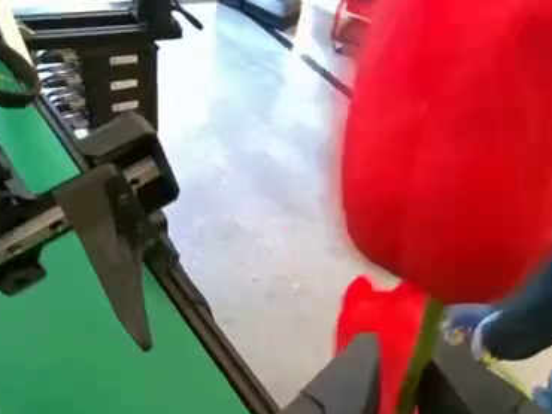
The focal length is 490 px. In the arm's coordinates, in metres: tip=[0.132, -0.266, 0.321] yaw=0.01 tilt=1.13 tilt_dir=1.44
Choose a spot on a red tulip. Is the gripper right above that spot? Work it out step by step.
Red tulip: at (485, 136)
Going straight down, the gripper lands at: (384, 357)
Error right in the picture ≈ -0.008 m (measured in the arm's xy plane; from this camera angle, the point appears right of the landing spot)
Error up in the picture ≈ -0.004 m
Picture right, in the arm's axes = (cos(yaw), sin(yaw)) = (cos(0.01), sin(0.01)) = (1.000, 0.010)
Picture up, in the arm's axes = (-sin(yaw), cos(yaw)) = (-0.010, 1.000)
Move = error right × picture right + error up × picture up = -0.008 × (1.000, 0.010) + (-0.004) × (-0.010, 1.000) = (-0.008, -0.004) m
New position = tip + move = (0.132, -0.266) + (-0.008, -0.004) = (0.124, -0.270) m
Length of the move = √((-0.008)² + (-0.004)²) = 0.009 m
Lined up (within 0.02 m)? 0.009 < 0.02, so yes
